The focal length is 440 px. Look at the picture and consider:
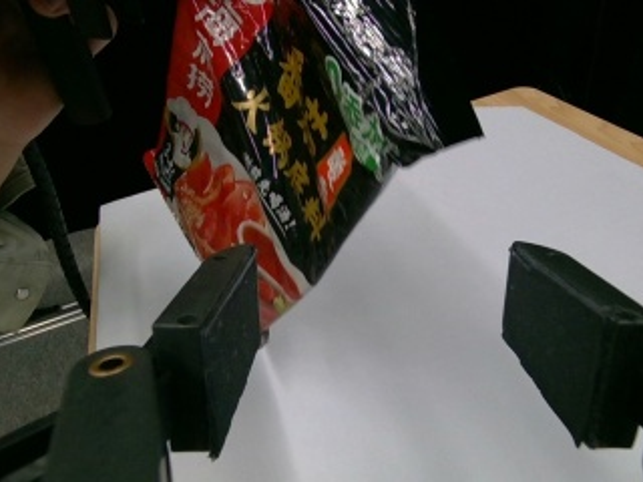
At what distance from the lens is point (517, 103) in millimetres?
558

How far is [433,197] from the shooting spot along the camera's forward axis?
1.344 ft

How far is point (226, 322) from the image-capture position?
0.08 meters

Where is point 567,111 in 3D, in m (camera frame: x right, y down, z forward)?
(0.310, -0.164, 0.531)

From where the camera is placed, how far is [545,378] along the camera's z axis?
82mm

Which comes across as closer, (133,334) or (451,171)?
(133,334)

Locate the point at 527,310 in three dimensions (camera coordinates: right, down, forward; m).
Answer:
(0.042, 0.014, 0.087)

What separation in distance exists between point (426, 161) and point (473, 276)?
17.0cm

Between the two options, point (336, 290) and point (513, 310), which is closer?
point (513, 310)

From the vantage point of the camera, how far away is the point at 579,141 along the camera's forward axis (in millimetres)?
447

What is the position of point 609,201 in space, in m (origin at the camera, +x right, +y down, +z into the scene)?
(0.255, -0.035, 0.371)

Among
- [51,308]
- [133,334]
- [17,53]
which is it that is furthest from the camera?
[51,308]

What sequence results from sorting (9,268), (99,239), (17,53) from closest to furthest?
(17,53)
(9,268)
(99,239)

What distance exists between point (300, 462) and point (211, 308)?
0.21 metres

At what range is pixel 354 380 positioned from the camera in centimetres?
28.0

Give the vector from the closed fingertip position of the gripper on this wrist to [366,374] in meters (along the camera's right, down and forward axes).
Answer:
(0.015, 0.080, 0.170)

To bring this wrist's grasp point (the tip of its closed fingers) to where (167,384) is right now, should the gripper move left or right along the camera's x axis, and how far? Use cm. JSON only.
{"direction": "left", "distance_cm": 3.8}

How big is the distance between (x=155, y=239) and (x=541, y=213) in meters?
0.35

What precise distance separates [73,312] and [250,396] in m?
1.23

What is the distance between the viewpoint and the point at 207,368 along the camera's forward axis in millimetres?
70

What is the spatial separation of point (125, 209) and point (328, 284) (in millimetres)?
251

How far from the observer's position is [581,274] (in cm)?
7.9

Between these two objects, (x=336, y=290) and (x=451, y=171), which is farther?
(x=451, y=171)

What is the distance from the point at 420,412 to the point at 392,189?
232mm

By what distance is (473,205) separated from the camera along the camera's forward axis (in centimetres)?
39.3

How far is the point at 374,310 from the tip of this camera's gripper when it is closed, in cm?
21.5

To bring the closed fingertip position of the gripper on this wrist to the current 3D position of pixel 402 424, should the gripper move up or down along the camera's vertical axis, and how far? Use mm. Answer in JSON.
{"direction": "down", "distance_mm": 101}
